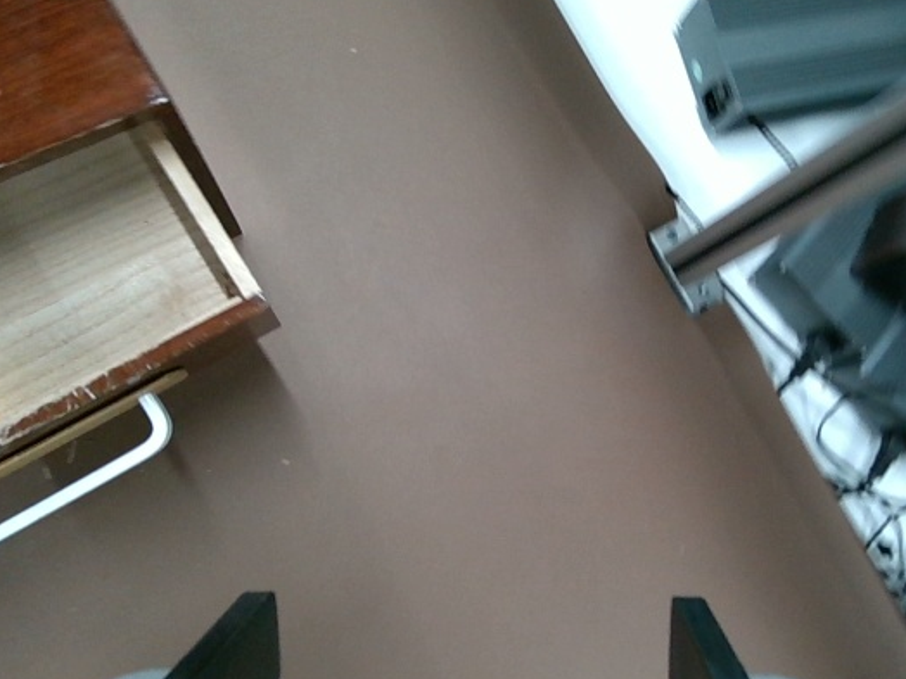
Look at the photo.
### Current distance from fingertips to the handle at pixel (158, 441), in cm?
28.1 cm

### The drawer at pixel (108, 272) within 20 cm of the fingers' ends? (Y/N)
N

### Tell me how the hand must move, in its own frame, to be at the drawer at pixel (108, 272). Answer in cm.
23.5 cm to the left, 9.1 cm up, 24.6 cm forward

